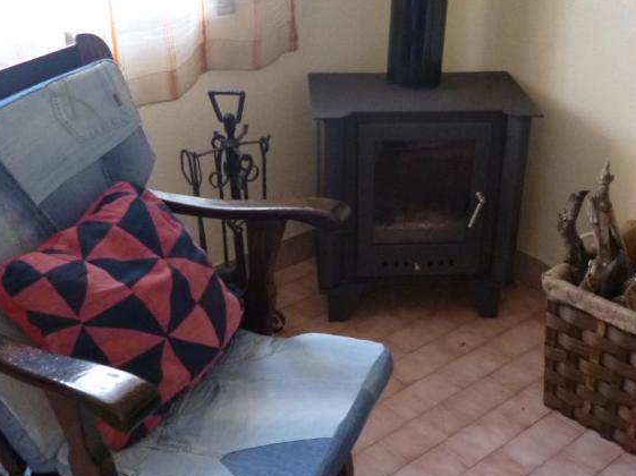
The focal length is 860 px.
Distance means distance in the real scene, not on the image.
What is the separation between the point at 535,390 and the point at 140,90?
1.23 metres

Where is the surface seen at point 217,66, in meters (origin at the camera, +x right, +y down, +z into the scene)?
(-0.26, -0.45, 2.23)

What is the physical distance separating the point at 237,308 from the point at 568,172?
3.77 ft

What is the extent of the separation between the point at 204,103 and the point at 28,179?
0.85 meters

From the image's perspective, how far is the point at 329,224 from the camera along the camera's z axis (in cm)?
161

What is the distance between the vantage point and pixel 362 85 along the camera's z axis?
2.31 m

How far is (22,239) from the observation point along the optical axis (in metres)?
1.48

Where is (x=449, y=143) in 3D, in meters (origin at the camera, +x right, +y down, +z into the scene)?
(0.34, -0.25, 2.20)

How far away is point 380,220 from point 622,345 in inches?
28.8

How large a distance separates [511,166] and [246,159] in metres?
0.68

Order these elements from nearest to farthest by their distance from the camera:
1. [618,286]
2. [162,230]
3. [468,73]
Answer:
[162,230] → [618,286] → [468,73]

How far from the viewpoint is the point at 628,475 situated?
1.90 meters

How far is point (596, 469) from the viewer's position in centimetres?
191

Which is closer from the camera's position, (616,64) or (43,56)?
(43,56)

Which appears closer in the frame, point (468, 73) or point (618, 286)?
point (618, 286)

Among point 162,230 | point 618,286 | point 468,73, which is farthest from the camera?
point 468,73

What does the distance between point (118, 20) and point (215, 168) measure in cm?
47

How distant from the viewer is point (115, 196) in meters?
1.58

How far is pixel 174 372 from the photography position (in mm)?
1485

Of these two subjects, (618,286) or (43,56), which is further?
(618,286)

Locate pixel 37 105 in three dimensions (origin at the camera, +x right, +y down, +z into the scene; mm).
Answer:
(-485, -230, 1508)

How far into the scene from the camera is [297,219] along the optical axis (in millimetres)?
1636

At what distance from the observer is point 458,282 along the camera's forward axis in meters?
2.44
